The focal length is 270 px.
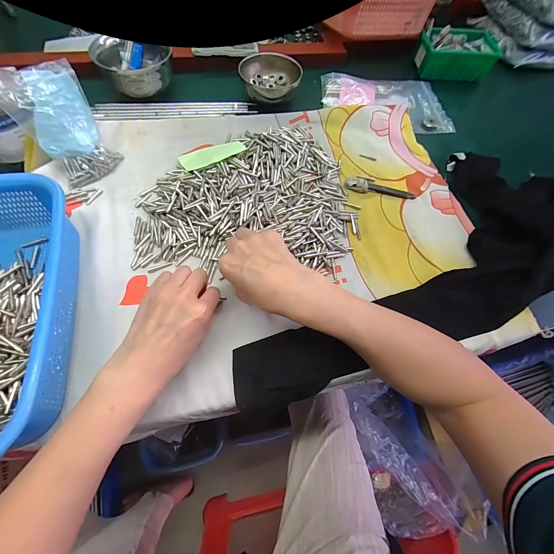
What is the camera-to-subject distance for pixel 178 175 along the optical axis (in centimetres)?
38.3

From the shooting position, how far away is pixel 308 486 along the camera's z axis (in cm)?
45.0

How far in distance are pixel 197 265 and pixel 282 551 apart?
44.9 cm

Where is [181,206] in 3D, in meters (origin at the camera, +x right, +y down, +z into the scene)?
(-0.129, -0.095, 0.358)

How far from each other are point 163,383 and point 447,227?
1.322 feet

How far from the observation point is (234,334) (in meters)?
0.297

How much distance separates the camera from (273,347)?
288 millimetres

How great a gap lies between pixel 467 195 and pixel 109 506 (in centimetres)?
111.6

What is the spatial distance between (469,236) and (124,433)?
45.5 centimetres

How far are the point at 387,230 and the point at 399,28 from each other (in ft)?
1.441

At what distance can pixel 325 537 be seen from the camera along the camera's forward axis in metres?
0.383

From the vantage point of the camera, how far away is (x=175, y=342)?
0.765 feet

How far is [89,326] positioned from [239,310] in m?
0.162

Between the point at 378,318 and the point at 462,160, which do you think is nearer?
the point at 378,318

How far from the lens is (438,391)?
9.25 inches

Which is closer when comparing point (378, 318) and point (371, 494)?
point (378, 318)

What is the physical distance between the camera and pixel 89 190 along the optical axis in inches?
14.91

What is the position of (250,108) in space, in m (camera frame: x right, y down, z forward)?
(-0.047, -0.301, 0.477)

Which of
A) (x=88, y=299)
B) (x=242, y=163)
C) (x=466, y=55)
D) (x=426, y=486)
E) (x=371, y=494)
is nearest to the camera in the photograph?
(x=88, y=299)

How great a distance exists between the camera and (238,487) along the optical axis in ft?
2.661

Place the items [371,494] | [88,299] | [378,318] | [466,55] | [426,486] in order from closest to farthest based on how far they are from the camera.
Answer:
[378,318] → [88,299] → [371,494] → [466,55] → [426,486]

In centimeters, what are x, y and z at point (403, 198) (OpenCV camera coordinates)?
(19.0, -11.8, 40.1)

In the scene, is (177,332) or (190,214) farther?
(190,214)
